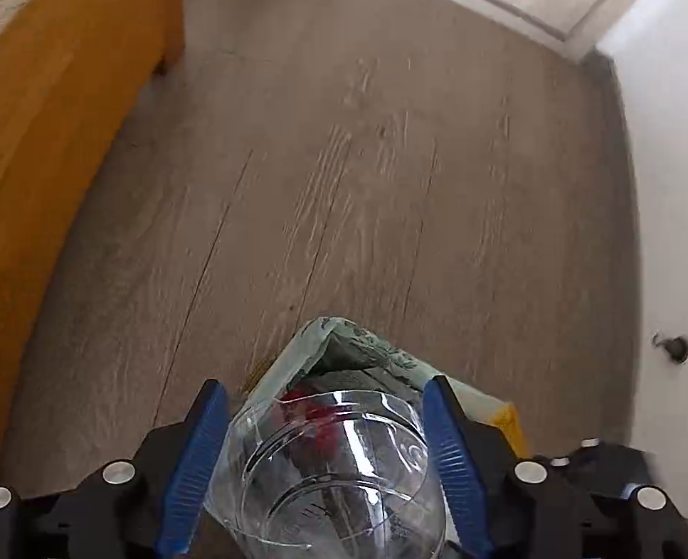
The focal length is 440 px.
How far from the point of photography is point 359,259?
0.628m

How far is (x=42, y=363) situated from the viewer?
48.1 centimetres

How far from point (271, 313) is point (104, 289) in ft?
0.766

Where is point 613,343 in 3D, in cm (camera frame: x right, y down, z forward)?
(50.5, 11.9, 70.2)

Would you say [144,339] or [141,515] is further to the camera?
[144,339]

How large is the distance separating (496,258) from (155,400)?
0.553 m

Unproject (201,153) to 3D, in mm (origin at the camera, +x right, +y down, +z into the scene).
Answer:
(-213, -191, 617)

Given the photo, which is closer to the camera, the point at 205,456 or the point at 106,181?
the point at 205,456

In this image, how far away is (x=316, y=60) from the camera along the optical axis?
71.6 centimetres

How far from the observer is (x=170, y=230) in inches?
22.65

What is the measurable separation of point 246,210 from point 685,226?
0.750m

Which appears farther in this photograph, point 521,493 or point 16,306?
point 16,306

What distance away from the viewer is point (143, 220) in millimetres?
569

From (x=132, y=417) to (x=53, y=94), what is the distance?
1.302 feet

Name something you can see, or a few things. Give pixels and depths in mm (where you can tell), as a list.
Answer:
- trash bin (349,345): 385 mm
- clear plastic bottle (335,513)

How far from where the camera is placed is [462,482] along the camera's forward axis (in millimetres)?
85

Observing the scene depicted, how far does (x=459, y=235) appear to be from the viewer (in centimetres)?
67.8

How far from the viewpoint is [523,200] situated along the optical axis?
731 mm
